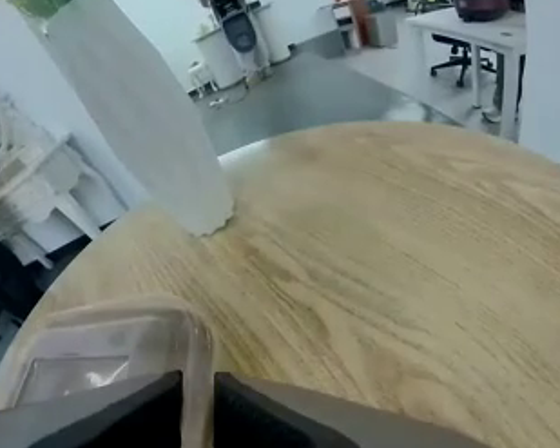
Find the vase and give the pixel.
Answer: (136,111)
The surface at (258,13) is how far from the camera, in millimeters?
Answer: 2860 mm
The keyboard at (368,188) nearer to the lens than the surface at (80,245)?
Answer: not in view
Find which of the surface at (426,291) and the surface at (397,236) lies farther from the camera.
Answer: the surface at (397,236)
At which pixel can you see any table, and how far away, in millimeters?
Answer: (439,272), 161 mm
